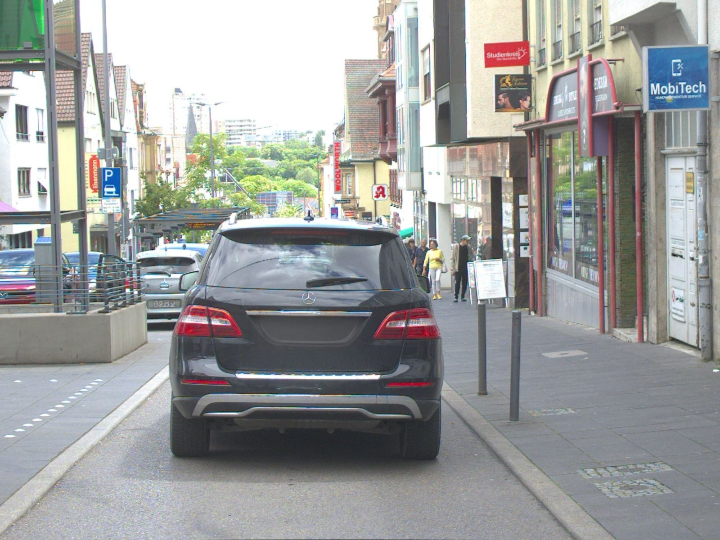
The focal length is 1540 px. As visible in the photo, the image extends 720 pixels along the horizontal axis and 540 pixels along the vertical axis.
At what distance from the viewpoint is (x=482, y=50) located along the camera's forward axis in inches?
1301

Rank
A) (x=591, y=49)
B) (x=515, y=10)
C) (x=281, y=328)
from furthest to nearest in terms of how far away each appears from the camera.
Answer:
(x=515, y=10) > (x=591, y=49) > (x=281, y=328)

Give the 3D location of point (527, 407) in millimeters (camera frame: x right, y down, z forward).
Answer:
(1411, 1153, 13029)

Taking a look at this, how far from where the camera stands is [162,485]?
9.90 metres

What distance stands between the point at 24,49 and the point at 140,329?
4158mm

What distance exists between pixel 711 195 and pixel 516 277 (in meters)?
16.3

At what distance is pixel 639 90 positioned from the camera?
21083 millimetres

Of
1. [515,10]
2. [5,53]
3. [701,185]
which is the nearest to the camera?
[701,185]

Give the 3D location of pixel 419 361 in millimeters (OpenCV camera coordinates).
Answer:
(390, 601, 10188)

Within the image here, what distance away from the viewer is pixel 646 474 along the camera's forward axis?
33.2 feet

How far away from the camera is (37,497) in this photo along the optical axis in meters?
9.14

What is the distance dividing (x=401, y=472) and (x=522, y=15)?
2320cm

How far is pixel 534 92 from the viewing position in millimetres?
28938

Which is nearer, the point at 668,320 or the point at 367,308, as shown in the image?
the point at 367,308

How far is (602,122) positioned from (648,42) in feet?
8.66

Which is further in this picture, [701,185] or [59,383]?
[701,185]

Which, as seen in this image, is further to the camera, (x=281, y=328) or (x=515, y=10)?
(x=515, y=10)

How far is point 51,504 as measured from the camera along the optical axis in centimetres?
902

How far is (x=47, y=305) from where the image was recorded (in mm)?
23947

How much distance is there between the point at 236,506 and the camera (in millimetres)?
9126

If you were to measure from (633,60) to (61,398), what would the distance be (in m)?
9.99

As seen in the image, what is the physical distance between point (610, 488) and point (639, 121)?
12.9 m

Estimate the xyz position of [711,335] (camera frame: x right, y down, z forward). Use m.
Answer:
(4.14, 0.76, 18.23)
